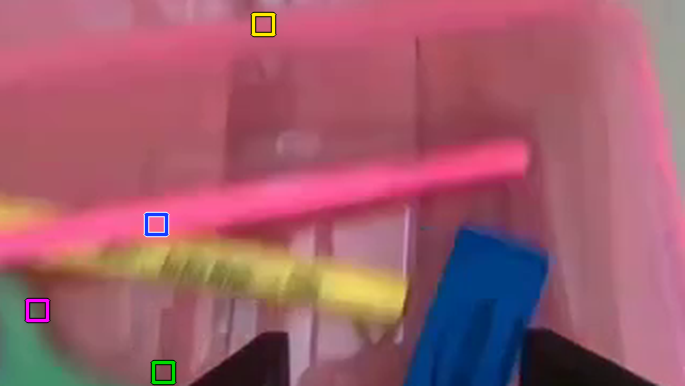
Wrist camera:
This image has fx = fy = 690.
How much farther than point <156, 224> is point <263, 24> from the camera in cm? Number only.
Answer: 2.2
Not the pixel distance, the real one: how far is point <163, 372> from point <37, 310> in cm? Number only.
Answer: 3.0
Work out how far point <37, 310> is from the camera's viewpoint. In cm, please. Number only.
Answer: 14.2
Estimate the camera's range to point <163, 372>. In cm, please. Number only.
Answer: 13.8
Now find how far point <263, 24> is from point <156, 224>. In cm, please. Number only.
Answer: 5.4
